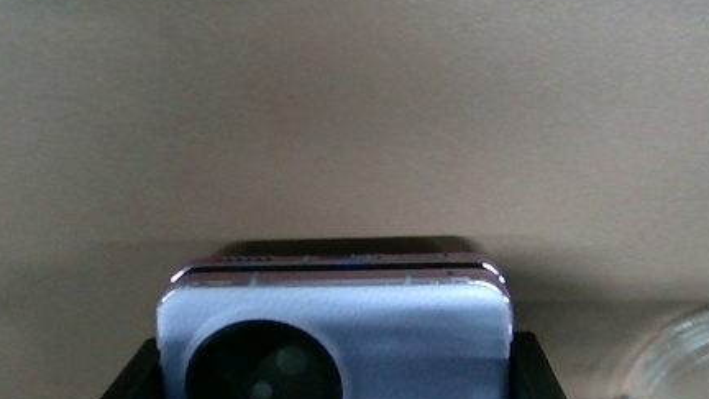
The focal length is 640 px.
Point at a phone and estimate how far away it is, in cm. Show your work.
Pixel: (337, 370)
Edge pixels: (164, 376), (507, 376)
Span in pixels = 507 - 164 = 343 px
Real span: about 7.1 cm
Depth = focal length * real span / span in pixels = 640 * 7.1 / 343 = 13.2 cm
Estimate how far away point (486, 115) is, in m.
0.139
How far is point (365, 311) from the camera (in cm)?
12.9
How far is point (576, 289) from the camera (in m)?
0.154
